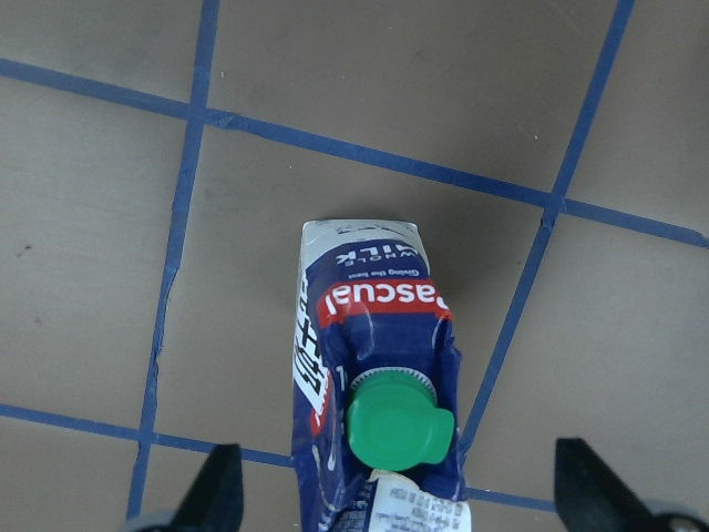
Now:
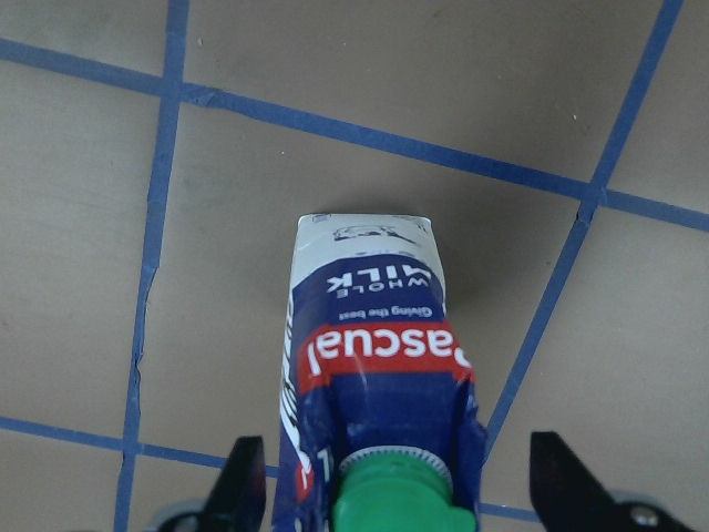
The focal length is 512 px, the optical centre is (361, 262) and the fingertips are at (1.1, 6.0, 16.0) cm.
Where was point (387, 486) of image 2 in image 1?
[388, 390]
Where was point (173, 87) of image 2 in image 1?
[198, 111]
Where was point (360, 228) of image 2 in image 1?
[359, 225]
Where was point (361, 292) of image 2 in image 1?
[364, 261]
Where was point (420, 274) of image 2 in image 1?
[409, 249]
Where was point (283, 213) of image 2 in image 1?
[289, 220]
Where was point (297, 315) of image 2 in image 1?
[312, 283]
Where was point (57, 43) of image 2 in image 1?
[100, 75]
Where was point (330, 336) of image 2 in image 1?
[343, 288]
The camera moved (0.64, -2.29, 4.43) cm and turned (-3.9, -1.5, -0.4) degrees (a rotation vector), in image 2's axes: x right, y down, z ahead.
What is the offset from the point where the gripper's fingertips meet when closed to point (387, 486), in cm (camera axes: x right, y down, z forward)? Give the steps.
In image 1: (388, 390)
Lens distortion: small
Without the rotation = (388, 390) rotated by (3.9, 1.5, 0.4) degrees = (400, 354)
Parallax in y = 354 − 486 = -132 px
Pixels from centre = 354 − 262 = 92 px
Depth = (focal length × move down − pixels from centre × move ahead) ÷ parallax = (512 × (-2.29) − 92 × 4.43) ÷ (-132) = (-1172.48 − 407.56) ÷ (-132) = -1580.04 ÷ (-132) = 12.0 cm
Right of the camera = (x − centre x) × depth ÷ focal length = (387 − 361) × 12.0 ÷ 512 = 0.6 cm
Down from the camera = (y − centre y) × depth ÷ focal length = (486 − 262) × 12.0 ÷ 512 = 5.2 cm
From the fingertips = (right, down, depth) − fingertips = (0.6, 5.2, 12.0) − (1.1, 6.0, 16.0) = (-0.5, -0.8, -4.0) cm
Between the fingers? maybe
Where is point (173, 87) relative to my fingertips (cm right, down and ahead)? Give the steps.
In image 1: (198, 111)
Lens distortion: small
Without the rotation = (198, 111) rotated by (3.9, 1.5, 0.4) degrees = (210, 73)
Parallax in x = 210 − 173 = 37 px
Pixels from centre = 210 − 361 = -151 px
Depth = (focal length × move right − pixels from centre × move ahead) ÷ parallax = (512 × 0.64 − (-151) × 4.43) ÷ 37 = (327.68 − (-668.93)) ÷ 37 = 996.61 ÷ 37 = 26.9 cm
Right of the camera = (x − centre x) × depth ÷ focal length = (173 − 361) × 26.9 ÷ 512 = -9.9 cm
Down from the camera = (y − centre y) × depth ÷ focal length = (87 − 262) × 26.9 ÷ 512 = -9.2 cm
From the fingertips = (right, down, depth) − fingertips = (-9.9, -9.2, 26.9) − (1.1, 6.0, 16.0) = (-11.0, -15.2, 10.9) cm
Between the fingers? no
